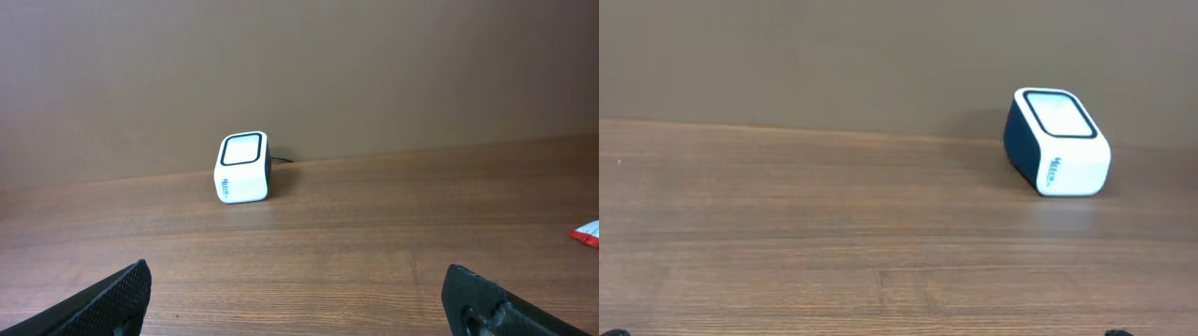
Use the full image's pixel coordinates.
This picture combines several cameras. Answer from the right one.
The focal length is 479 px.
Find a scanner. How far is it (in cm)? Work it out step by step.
Position in the image: (1059, 143)
Edge pixels: (1003, 142), (1107, 142)
Size in pixels = 1107 - 1003 = 104 px
True size ≈ 11.8 cm
Distance = focal length · true size / size in pixels = 479 · 11.8 / 104 = 54.3 cm
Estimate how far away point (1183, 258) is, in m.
0.459
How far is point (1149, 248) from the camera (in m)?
0.467
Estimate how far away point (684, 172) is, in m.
0.489
